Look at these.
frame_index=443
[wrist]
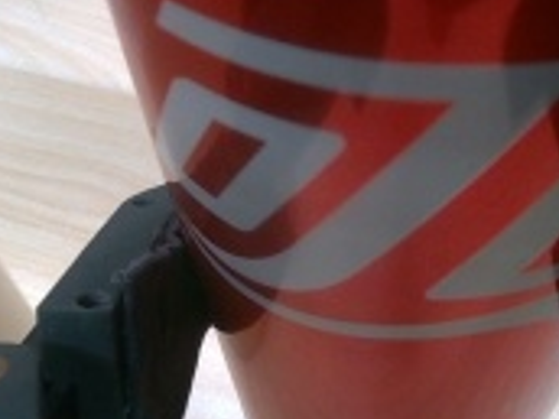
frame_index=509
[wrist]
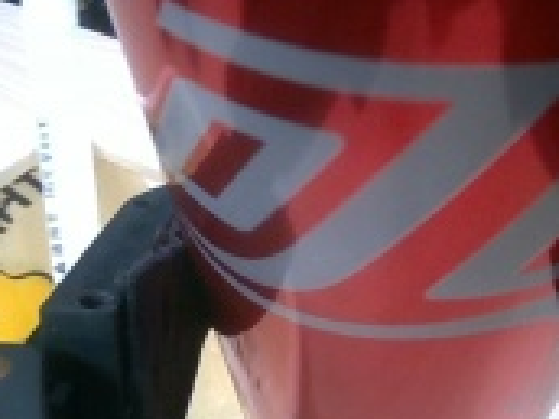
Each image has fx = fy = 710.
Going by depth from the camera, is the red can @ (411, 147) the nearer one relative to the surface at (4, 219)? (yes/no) Yes.
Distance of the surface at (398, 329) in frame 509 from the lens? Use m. 0.068 meters.
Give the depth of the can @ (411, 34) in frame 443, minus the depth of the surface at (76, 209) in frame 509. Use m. -0.213 meters.
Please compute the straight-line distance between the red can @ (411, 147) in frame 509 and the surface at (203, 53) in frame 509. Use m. 0.017 meters.
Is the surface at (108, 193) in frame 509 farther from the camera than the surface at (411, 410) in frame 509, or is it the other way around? The surface at (108, 193) in frame 509.
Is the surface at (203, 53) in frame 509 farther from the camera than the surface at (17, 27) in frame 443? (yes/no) No.
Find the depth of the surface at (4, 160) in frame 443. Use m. 0.266 meters.
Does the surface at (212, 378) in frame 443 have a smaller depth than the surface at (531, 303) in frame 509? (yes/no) No.
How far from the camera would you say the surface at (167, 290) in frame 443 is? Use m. 0.083 meters.
